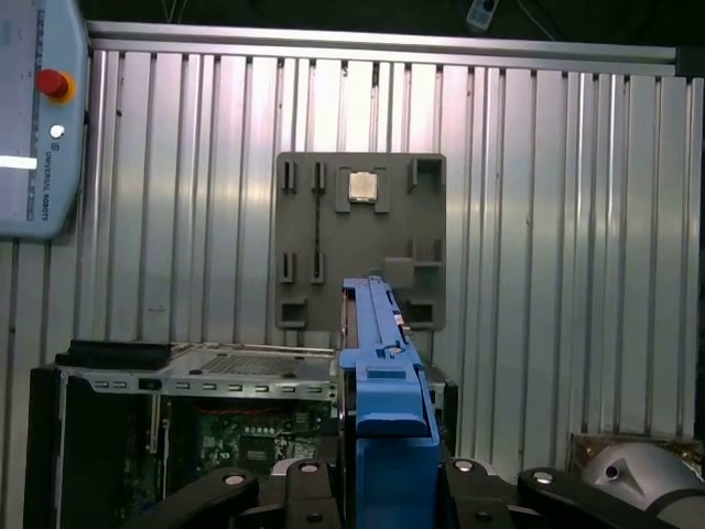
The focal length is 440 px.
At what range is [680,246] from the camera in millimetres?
543

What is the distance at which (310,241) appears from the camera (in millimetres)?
531

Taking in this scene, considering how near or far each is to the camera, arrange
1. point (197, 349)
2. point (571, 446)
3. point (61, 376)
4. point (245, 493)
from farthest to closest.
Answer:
1. point (571, 446)
2. point (197, 349)
3. point (61, 376)
4. point (245, 493)

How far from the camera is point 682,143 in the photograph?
546 millimetres

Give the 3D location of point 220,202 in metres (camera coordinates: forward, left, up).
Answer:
(0.540, 0.161, 0.085)

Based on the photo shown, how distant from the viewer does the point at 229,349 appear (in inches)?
19.33

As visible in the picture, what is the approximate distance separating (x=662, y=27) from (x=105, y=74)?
1.650 m

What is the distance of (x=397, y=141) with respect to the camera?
1.779 feet

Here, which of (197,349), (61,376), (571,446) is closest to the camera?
(61,376)

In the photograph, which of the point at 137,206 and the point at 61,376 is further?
the point at 137,206

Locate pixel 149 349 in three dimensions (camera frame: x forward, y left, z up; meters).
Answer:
(0.397, 0.184, -0.072)

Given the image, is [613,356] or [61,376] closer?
[61,376]

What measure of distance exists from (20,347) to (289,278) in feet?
1.148

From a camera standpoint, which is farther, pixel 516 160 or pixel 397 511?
pixel 516 160

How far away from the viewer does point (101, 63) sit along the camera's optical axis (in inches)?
21.30

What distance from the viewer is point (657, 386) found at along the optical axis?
54.0cm

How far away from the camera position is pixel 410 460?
115mm

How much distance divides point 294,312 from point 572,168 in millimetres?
390

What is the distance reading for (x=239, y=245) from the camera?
21.32 inches

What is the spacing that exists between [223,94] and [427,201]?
28.8 centimetres

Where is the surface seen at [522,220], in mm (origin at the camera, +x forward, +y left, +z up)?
(543, -214, 62)

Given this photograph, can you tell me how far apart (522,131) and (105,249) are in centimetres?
54.2

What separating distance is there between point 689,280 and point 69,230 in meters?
0.778
